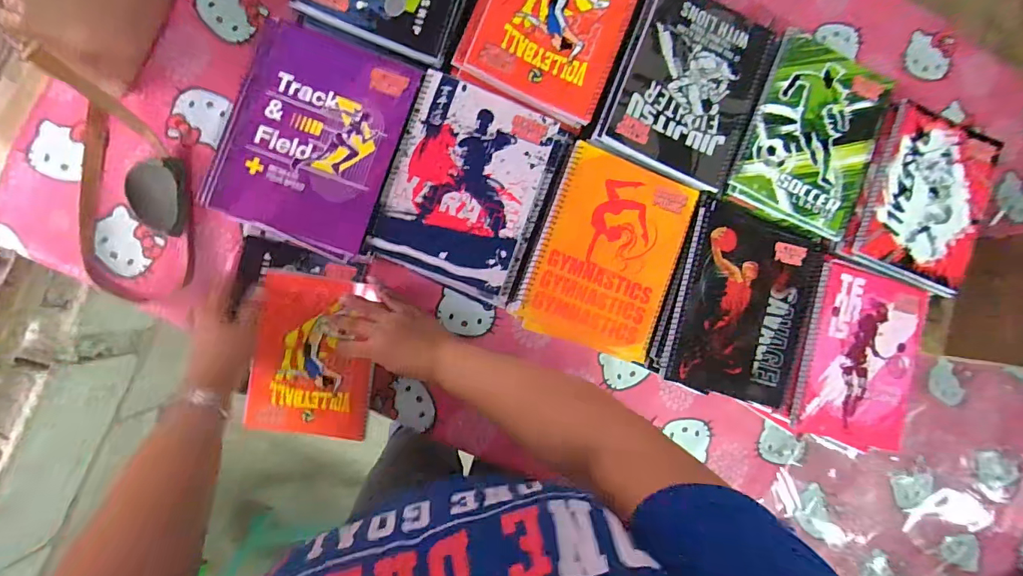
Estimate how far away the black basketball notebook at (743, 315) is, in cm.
50.8
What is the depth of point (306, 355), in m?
0.55
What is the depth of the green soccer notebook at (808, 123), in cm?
51.3
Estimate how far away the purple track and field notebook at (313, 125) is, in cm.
44.0
